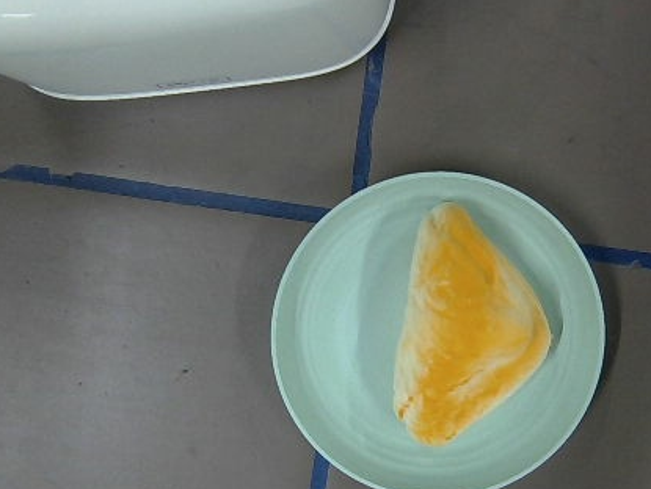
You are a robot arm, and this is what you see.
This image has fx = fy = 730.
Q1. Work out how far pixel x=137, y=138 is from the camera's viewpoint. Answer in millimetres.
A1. 462

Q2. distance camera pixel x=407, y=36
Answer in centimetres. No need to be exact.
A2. 45

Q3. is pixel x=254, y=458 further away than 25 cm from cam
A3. Yes.

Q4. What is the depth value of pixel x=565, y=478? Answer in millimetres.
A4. 449

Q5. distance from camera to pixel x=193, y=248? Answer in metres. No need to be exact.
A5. 0.46

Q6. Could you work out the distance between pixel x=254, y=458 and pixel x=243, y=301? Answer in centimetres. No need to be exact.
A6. 10

